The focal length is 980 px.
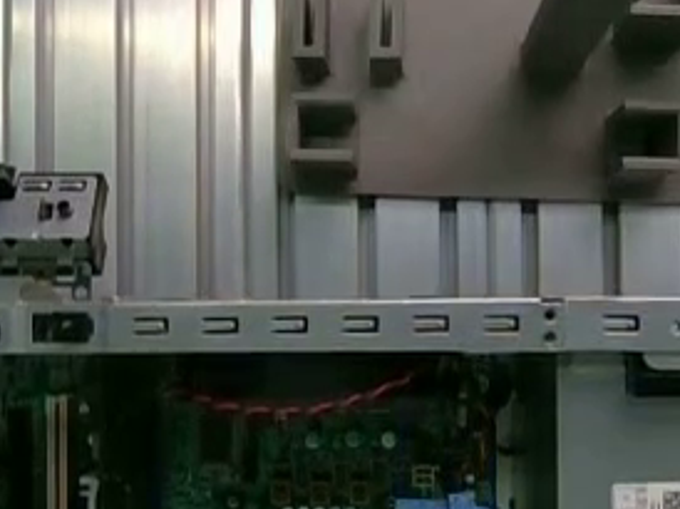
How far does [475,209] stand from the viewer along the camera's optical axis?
0.477 m

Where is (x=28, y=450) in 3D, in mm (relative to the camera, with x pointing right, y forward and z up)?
(-145, 465, -92)

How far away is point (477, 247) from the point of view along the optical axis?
476 millimetres

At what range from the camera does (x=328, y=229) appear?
0.483 metres

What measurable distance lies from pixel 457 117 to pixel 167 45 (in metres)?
0.147

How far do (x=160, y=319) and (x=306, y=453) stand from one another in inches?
6.64

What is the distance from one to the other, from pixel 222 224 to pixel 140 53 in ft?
0.307

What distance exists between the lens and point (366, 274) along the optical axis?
0.480 meters

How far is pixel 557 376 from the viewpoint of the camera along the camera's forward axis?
12.49 inches

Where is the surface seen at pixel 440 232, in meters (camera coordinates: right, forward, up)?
(0.049, 0.478, 0.010)

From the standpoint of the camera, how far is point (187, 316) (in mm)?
311

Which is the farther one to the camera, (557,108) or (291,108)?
(557,108)

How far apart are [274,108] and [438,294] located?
12.1 centimetres

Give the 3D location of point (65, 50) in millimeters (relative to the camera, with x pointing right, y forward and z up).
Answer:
(-134, 499, 99)

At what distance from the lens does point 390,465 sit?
1.492 ft

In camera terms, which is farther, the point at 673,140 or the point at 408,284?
the point at 408,284

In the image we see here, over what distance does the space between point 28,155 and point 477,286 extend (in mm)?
229

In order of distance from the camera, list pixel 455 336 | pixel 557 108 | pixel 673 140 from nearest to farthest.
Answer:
pixel 455 336
pixel 673 140
pixel 557 108

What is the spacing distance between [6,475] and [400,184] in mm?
232

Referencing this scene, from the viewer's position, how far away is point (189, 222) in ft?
1.601

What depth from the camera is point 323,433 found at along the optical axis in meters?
0.458

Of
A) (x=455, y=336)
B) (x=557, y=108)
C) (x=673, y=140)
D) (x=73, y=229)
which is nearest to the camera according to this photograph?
(x=455, y=336)

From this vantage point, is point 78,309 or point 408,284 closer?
point 78,309
